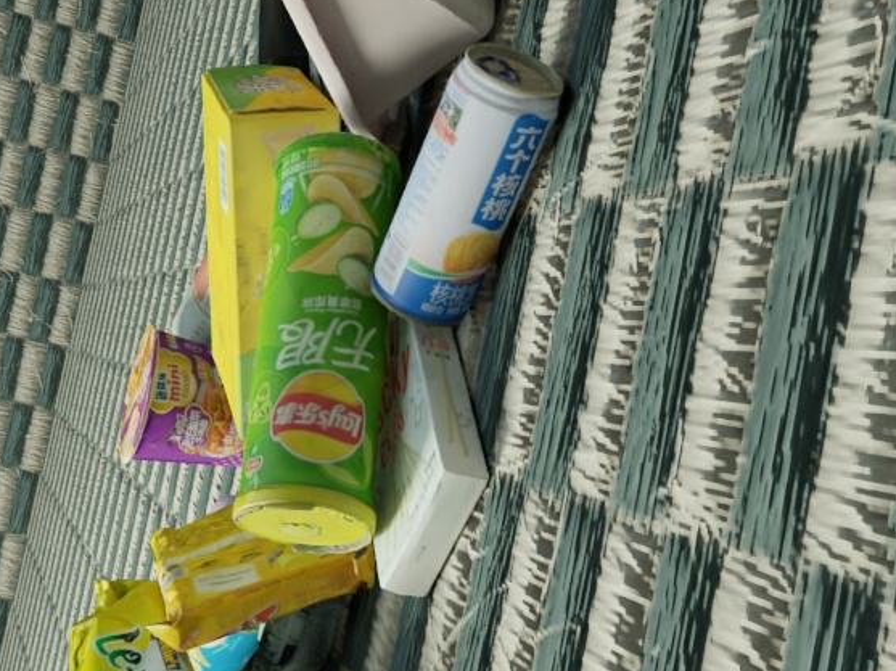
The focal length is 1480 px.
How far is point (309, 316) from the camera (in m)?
0.741
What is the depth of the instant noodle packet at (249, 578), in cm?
82.6
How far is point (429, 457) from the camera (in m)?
0.745
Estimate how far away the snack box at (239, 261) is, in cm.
94.9
